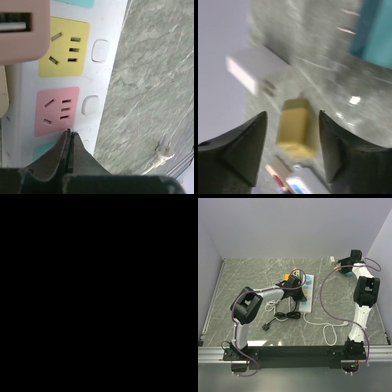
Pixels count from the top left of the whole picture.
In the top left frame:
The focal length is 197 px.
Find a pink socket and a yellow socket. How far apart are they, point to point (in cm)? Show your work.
Pink socket: pixel (56, 111), depth: about 13.6 cm
Yellow socket: pixel (65, 47), depth: about 11.8 cm
Difference in the image plane: about 3.9 cm
Depth difference = 13.6 - 11.8 = 1.8 cm
Distance = sqrt(difference in the image plane^2 + depth difference^2) = sqrt(3.9^2 + 1.8^2) = 4.3 cm
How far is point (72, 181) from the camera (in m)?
0.033
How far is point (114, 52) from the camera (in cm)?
15.0
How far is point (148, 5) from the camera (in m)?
0.194
